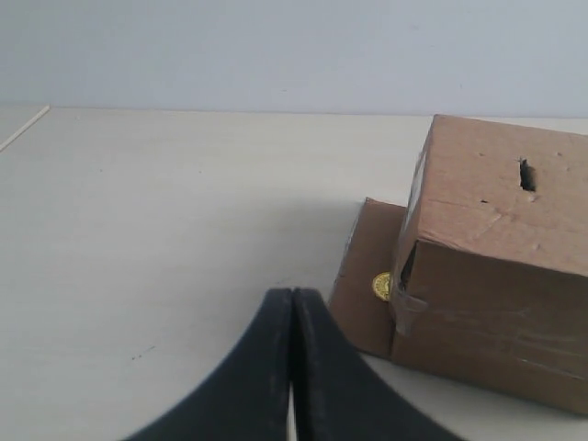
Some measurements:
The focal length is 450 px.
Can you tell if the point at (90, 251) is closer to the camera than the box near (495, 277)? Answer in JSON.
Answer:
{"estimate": false}
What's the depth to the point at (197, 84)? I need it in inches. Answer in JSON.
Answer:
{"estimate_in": 26.2}
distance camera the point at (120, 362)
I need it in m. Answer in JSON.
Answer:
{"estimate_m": 0.322}
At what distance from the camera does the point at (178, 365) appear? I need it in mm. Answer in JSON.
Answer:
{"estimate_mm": 320}
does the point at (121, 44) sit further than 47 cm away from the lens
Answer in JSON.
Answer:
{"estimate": true}
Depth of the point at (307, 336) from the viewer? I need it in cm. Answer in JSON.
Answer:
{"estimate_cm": 9.1}
